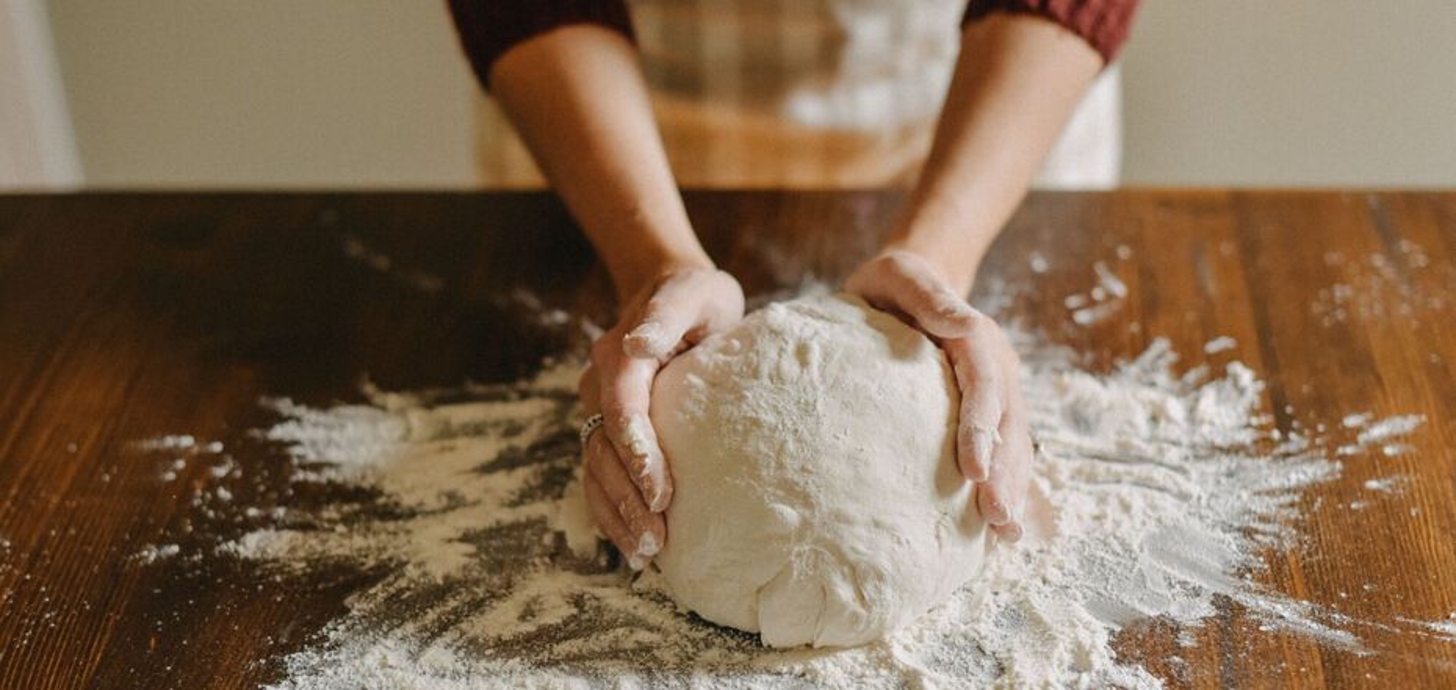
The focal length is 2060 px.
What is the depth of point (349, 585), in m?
1.356
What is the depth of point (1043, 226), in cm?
170.4
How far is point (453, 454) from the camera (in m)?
1.483
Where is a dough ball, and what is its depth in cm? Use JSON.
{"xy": [814, 474], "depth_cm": 128.9}
